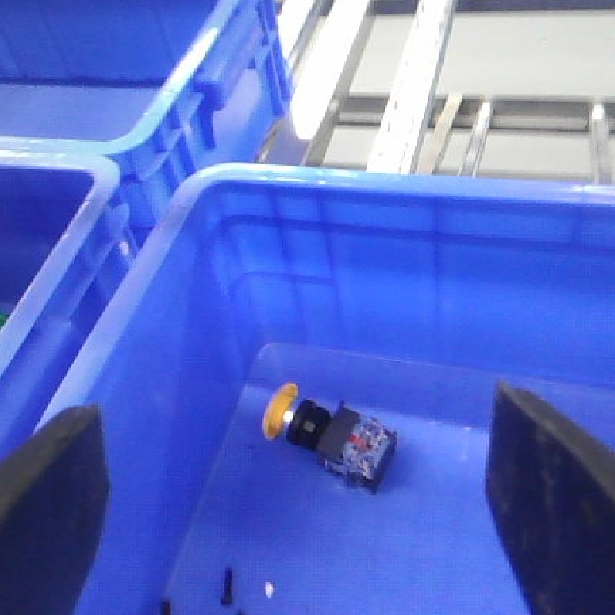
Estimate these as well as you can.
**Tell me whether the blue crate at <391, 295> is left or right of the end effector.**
Right

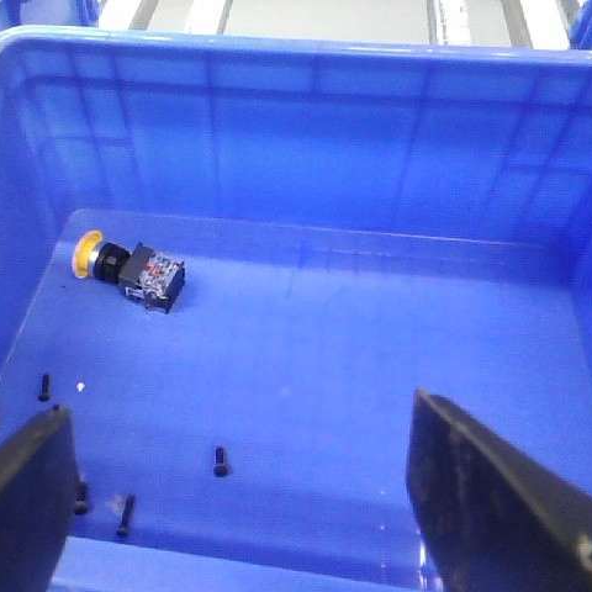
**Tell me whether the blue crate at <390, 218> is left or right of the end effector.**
Right

